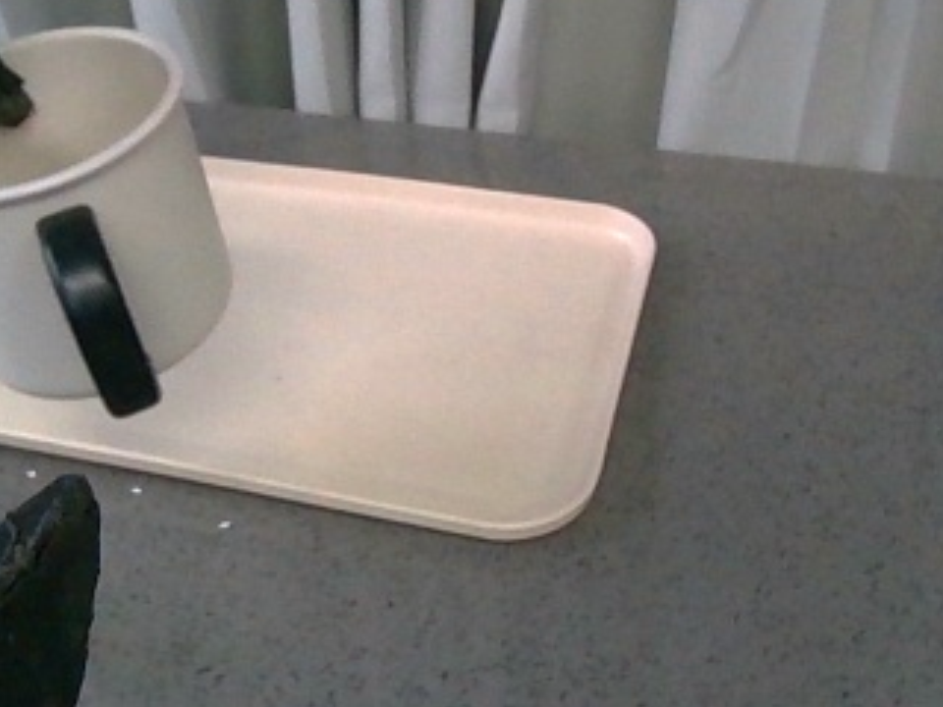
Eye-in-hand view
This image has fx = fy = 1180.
- need to line the fingers up with the mug at (66, 231), which way, left or right?
A) right B) left
- B
- So how far away from us is the mug at (66, 231) in this picture?
A) 64.3 cm B) 119.3 cm C) 34.7 cm D) 221.4 cm
- C
